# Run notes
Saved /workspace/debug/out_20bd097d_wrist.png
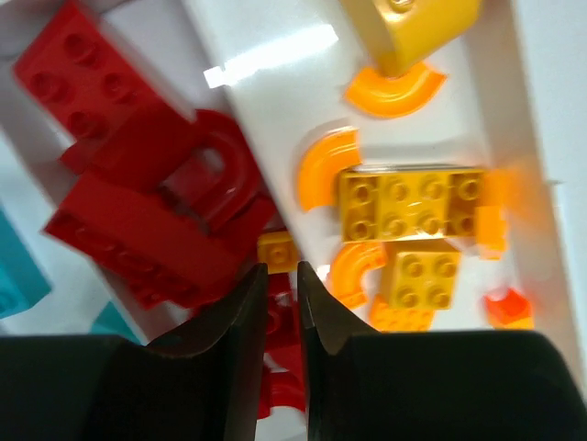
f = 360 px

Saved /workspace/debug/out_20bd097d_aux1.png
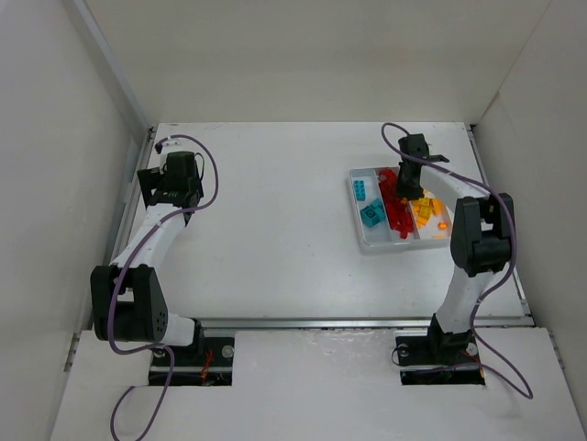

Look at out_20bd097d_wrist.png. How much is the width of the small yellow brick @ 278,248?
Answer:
0.7 inches
